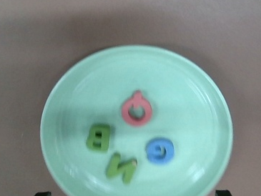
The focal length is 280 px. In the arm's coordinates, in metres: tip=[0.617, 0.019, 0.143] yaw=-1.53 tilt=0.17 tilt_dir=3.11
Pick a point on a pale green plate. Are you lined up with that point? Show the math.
Pale green plate: at (196, 104)
Where the gripper would land: (142, 114)
Offset right in the picture: about 0.058 m
Offset up in the picture: about 0.011 m
Picture right, in the arm's axes = (cos(yaw), sin(yaw)) = (cos(-1.53), sin(-1.53)) = (0.041, -0.999)
Picture up, in the arm's axes = (-sin(yaw), cos(yaw)) = (0.999, 0.041)
Move = offset right * picture right + offset up * picture up = 0.058 * (0.041, -0.999) + 0.011 * (0.999, 0.041) = (0.013, -0.057) m
Target = tip + move = (0.617, 0.019) + (0.013, -0.057) = (0.630, -0.038) m
Distance to move = sqrt(0.013^2 + (-0.057)^2) = 0.058 m
Lined up (within 0.02 m)? 0.058 >= 0.02, so no
